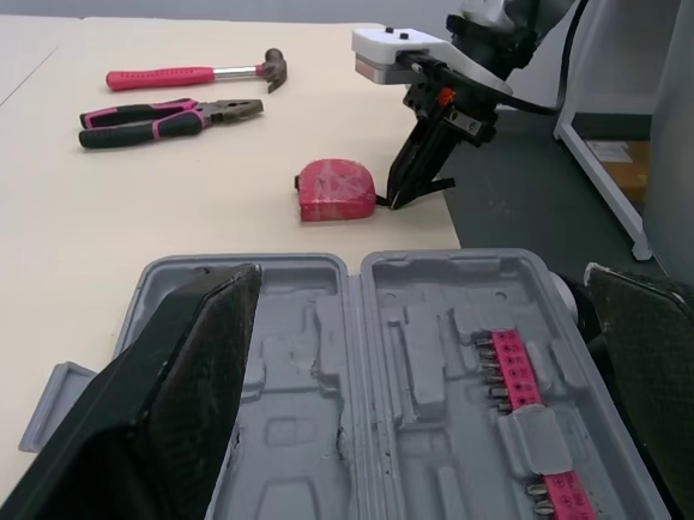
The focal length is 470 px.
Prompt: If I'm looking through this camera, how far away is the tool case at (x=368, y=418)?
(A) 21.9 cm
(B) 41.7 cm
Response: A

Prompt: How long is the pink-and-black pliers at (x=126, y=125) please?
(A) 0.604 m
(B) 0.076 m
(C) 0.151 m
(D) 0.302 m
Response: C

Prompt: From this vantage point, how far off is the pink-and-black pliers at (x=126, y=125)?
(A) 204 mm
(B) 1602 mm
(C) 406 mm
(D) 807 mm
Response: C

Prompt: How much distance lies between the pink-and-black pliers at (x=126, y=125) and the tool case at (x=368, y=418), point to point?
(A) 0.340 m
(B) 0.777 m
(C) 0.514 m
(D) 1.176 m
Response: A

